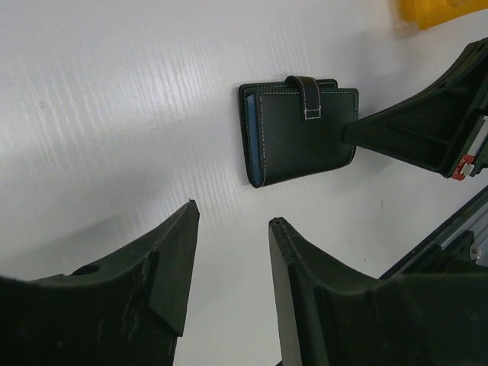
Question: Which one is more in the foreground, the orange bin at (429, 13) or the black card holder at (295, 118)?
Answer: The black card holder.

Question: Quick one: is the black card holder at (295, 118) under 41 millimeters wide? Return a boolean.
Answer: False

